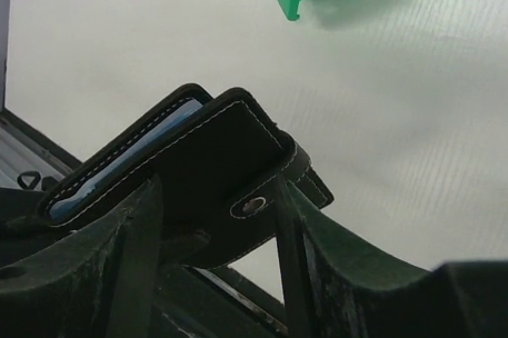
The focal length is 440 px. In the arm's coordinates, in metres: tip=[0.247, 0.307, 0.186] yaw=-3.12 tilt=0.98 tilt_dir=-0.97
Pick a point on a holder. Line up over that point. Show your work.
Holder: pixel (199, 163)
Going straight down, the gripper lands at: (239, 183)
Gap right in the image ~ -0.004 m
Gap up in the image ~ 0.009 m
Image right, in the arm's axes = (cos(yaw), sin(yaw)) = (cos(-3.12), sin(-3.12)) = (-1.000, -0.022)
Image up, in the arm's axes = (-sin(yaw), cos(yaw)) = (0.022, -1.000)
Move = gap right * image right + gap up * image up = -0.004 * (-1.000, -0.022) + 0.009 * (0.022, -1.000) = (0.004, -0.009) m
Target = tip + move = (0.247, 0.307) + (0.004, -0.009) = (0.251, 0.298) m
Distance to move = sqrt(0.004**2 + (-0.009)**2) = 0.010 m
Already lined up (within 0.02 m)? 0.010 < 0.02, so yes
